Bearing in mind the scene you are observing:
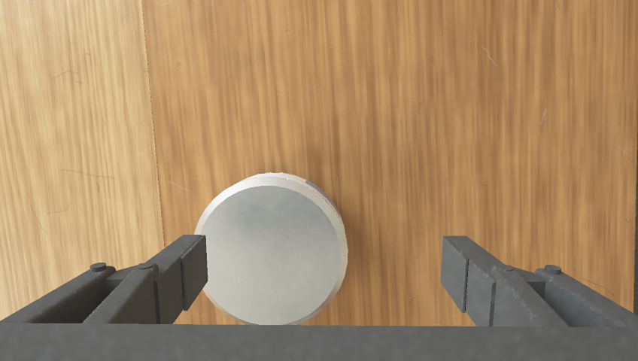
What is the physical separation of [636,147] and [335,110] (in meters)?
0.180

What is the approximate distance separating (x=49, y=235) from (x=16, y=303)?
0.051 meters

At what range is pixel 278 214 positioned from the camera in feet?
0.675

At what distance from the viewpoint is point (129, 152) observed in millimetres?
239

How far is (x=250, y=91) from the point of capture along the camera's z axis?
0.766 ft

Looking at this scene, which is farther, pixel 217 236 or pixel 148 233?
pixel 148 233

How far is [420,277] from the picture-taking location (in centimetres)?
24.4

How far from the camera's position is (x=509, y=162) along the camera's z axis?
0.770ft

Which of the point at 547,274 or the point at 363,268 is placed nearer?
the point at 547,274

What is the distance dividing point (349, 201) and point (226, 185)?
0.076 meters

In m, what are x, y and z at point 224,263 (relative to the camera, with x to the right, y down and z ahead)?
(-0.051, 0.045, 0.210)

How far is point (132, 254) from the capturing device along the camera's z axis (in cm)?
24.6

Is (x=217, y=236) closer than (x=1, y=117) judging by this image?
Yes

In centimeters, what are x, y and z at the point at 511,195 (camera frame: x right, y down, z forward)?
(11.7, 0.9, 23.7)

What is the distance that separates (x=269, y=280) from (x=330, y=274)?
0.033 metres

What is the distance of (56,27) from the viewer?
231 millimetres

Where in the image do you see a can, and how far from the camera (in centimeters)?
[273,250], 20.8 centimeters

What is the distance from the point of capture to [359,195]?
0.785 ft
